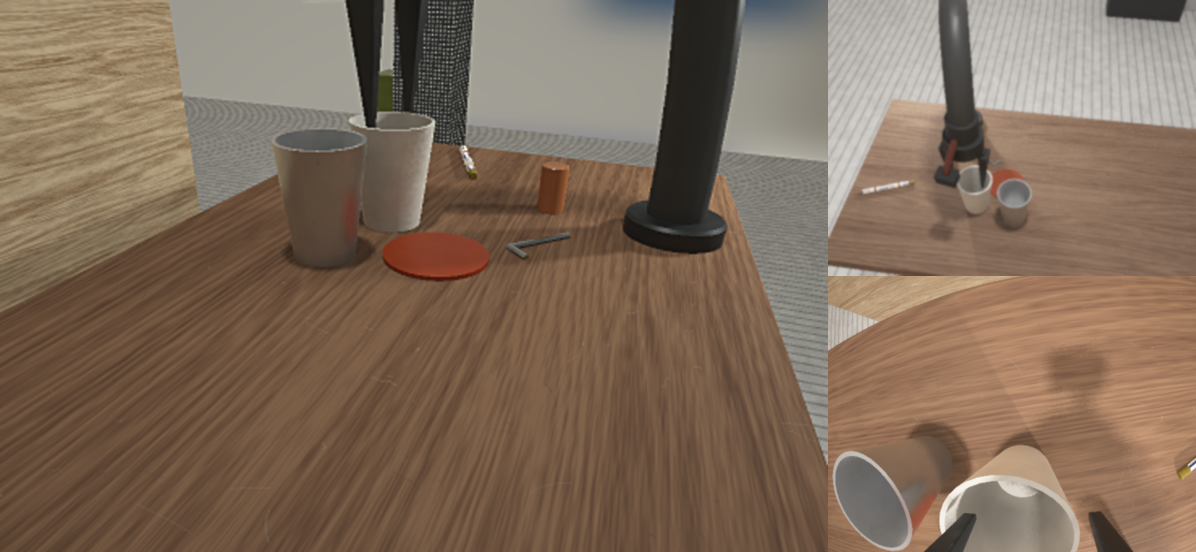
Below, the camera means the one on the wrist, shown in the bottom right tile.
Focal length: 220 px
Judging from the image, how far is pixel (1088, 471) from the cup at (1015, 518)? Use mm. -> Best guess: 82 mm.
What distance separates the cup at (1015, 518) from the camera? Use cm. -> 17.0 cm, roughly.
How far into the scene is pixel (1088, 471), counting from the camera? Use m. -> Its depth is about 0.192 m.
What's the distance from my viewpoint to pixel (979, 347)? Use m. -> I'd say 0.192 m.
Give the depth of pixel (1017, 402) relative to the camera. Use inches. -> Roughly 7.6 in.
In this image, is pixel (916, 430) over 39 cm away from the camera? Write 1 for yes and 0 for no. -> 0
